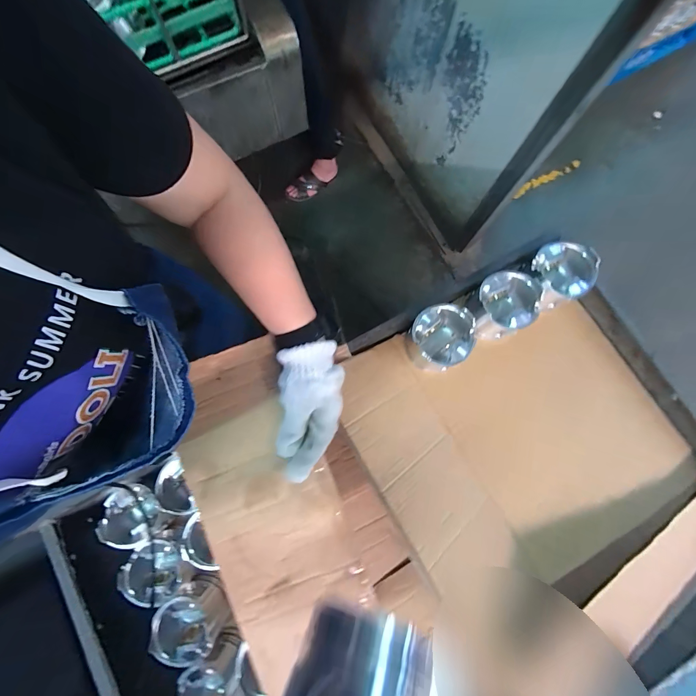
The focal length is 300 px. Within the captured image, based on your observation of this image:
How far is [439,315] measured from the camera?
1.817 ft

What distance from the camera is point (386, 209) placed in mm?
1287

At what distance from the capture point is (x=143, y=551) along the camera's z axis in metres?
0.585

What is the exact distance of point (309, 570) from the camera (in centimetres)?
35.2

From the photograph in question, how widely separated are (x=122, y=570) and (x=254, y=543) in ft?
1.316

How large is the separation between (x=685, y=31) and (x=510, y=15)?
132.8 cm

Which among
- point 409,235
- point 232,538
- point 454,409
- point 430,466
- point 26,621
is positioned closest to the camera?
point 232,538

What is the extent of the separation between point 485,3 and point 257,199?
1.084m

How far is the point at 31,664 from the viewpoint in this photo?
0.651m

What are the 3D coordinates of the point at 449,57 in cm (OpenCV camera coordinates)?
(29.8, -85.5, 88.6)

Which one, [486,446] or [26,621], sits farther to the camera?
[26,621]

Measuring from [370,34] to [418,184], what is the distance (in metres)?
0.533

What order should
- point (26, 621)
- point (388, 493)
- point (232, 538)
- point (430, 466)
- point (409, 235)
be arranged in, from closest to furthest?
point (232, 538) → point (388, 493) → point (430, 466) → point (26, 621) → point (409, 235)

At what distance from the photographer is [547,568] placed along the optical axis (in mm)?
561

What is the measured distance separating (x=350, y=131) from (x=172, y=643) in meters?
1.888

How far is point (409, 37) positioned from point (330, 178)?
20.37 inches

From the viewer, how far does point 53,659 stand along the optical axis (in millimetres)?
663

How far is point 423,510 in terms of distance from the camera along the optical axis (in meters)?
0.506

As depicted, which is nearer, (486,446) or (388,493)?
(388,493)

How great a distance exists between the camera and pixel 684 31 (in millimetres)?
1354

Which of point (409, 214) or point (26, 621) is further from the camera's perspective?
point (409, 214)

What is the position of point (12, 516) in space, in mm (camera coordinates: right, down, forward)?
(-191, 96, 171)

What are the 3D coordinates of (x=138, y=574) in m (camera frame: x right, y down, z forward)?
(-0.395, 0.426, 0.566)
